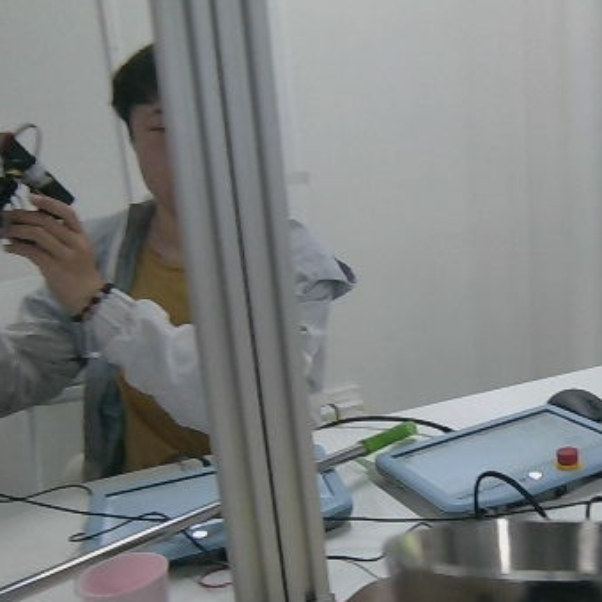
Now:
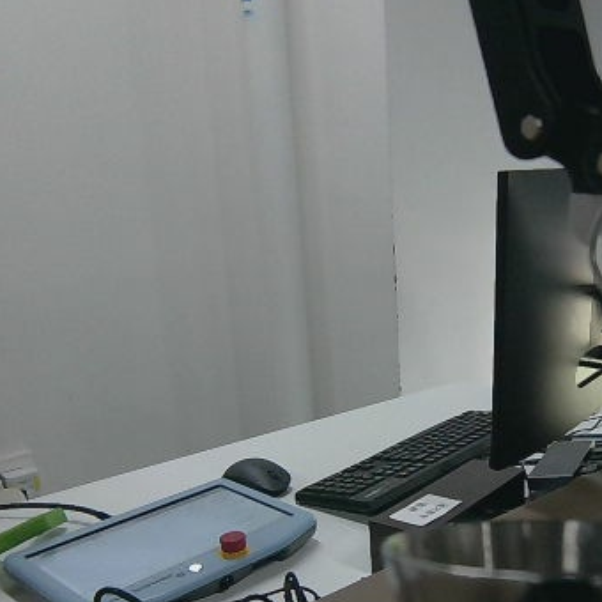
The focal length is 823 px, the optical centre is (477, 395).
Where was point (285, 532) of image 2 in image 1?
out of view
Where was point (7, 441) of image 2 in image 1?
[340, 373]
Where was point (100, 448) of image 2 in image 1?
[412, 384]
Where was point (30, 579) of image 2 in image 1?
[398, 474]
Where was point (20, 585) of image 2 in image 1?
[388, 478]
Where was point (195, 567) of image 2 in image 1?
[535, 475]
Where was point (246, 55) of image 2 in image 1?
[560, 9]
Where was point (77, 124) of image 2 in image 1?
[405, 87]
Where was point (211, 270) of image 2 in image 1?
[514, 221]
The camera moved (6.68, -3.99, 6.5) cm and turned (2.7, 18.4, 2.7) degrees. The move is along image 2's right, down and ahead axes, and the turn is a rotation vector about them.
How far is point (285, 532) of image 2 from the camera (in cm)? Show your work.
Same point in image 1: out of view, so can't triangulate
Depth ~ 98.6 cm
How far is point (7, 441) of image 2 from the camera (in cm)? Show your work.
Same point in image 1: (340, 373)
Lens distortion: small
Corrected for the turn = (340, 373) rotated by (-2.7, -18.4, -2.7) degrees = (42, 426)
Disparity in x = 42 - 7 = 35 px
Pixels from centre = 42 - 477 = -435 px
Depth = (focal length * move right - pixels from centre * move ahead) / disparity = (823 * 6.68 - (-435) * 6.5) / 35 = (5497.64 - (-2827.5)) / 35 = 8325.14 / 35 = 237.9 cm
